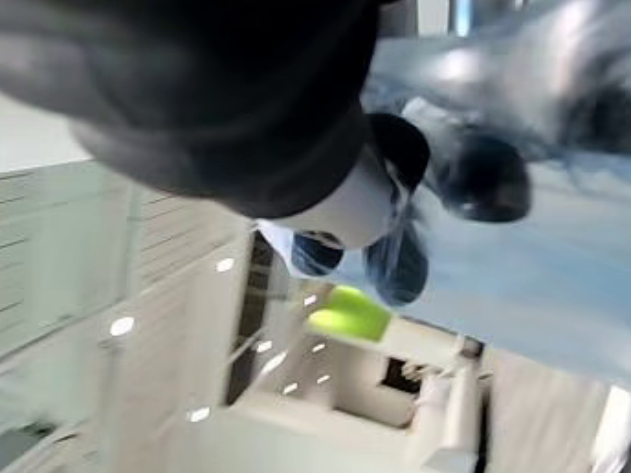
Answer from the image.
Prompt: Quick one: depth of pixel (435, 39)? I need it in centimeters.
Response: 13.0 centimeters

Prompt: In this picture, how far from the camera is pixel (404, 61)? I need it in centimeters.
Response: 12.9 centimeters

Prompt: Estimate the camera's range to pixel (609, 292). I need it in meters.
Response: 0.132 meters

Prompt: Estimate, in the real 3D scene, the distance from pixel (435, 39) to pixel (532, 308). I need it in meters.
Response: 0.073 meters

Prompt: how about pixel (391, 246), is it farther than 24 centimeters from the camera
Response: No

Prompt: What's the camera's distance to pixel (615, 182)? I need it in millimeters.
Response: 126 millimeters

